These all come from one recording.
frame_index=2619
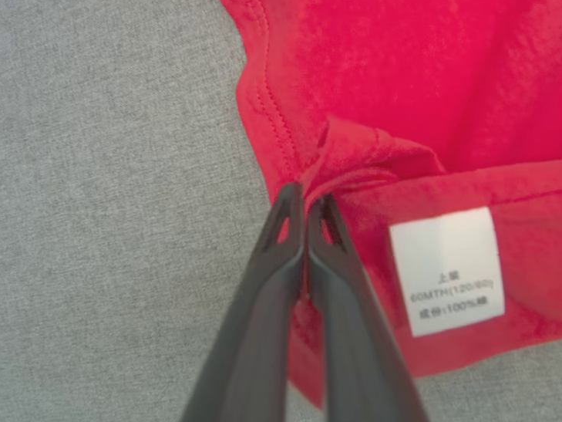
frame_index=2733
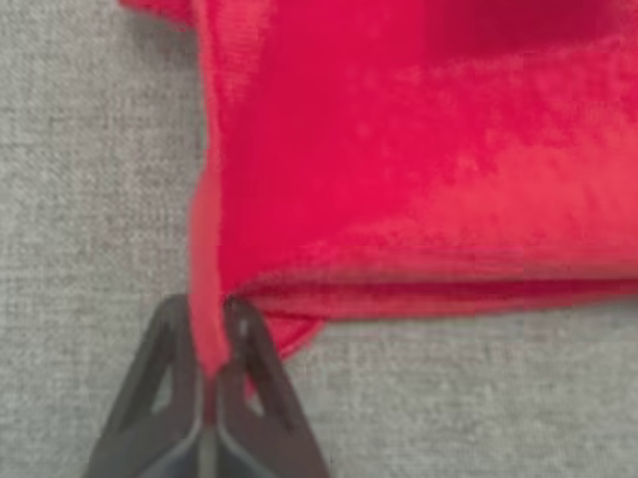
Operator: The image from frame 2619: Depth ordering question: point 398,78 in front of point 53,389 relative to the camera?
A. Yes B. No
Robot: A
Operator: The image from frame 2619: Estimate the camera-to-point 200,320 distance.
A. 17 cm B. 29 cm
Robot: A
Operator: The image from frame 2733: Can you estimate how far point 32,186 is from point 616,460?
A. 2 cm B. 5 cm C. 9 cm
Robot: C
